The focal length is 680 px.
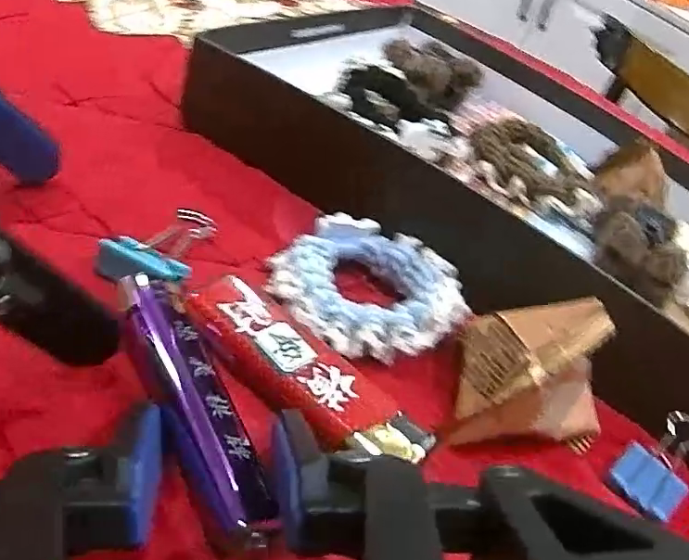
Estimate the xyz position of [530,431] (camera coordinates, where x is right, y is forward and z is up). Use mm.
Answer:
(58, 201, -45)

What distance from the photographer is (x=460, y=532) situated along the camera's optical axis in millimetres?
92

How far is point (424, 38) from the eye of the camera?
0.45m

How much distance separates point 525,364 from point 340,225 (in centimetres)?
8.6

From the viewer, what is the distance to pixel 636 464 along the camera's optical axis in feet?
0.69

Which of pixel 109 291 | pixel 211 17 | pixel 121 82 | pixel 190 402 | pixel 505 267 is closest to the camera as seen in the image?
pixel 190 402

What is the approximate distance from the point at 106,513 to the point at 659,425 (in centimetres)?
20.9

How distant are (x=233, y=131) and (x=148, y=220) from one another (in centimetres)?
7.0

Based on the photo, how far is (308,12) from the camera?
0.51m

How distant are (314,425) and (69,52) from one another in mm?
264

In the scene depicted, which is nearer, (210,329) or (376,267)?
(210,329)

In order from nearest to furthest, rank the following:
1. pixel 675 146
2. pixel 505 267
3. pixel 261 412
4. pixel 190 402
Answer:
pixel 190 402 < pixel 261 412 < pixel 505 267 < pixel 675 146

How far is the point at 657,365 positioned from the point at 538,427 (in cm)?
5.8

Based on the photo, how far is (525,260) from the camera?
0.24m

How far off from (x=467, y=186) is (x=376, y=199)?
0.04m

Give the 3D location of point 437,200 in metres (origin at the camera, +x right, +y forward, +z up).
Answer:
(0.034, 0.250, 0.028)

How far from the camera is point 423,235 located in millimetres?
258

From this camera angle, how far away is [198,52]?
0.28 m

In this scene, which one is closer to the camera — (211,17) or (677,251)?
(677,251)

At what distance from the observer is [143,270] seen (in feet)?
0.68

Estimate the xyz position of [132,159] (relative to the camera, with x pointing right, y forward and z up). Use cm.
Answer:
(-8.4, 26.4, 4.9)

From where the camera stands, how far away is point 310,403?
157 millimetres
